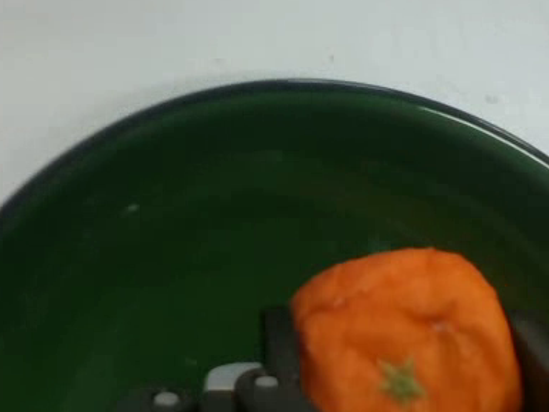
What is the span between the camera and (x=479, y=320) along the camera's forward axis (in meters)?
0.162

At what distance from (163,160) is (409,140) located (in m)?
0.075

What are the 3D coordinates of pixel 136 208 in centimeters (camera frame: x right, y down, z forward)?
(-4.2, 0.1, 25.9)

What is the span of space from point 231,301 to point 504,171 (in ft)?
0.296

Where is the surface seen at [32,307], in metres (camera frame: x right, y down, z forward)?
(-0.070, 0.029, 0.248)

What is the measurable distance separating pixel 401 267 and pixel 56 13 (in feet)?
0.569

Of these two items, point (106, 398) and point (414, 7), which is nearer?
point (106, 398)

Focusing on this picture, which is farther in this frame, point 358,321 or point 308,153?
point 308,153

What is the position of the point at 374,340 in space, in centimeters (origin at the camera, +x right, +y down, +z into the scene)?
(1.8, 2.5, 16.1)

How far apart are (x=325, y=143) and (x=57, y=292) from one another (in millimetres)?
92

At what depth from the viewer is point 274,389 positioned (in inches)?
5.34

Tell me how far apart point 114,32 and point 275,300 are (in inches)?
4.18

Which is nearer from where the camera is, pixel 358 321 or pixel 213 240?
pixel 358 321

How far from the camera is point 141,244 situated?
26.1 cm

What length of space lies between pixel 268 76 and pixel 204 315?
82 millimetres

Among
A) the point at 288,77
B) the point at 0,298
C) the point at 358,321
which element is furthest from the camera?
the point at 288,77

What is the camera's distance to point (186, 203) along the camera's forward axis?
0.865ft

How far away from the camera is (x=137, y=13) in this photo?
0.291m

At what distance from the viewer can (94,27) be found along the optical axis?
0.950 ft

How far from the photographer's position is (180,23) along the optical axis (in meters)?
0.290

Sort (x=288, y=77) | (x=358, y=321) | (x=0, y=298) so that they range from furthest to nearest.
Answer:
(x=288, y=77), (x=0, y=298), (x=358, y=321)

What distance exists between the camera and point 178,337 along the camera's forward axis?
0.260 metres

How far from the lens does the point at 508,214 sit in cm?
26.2
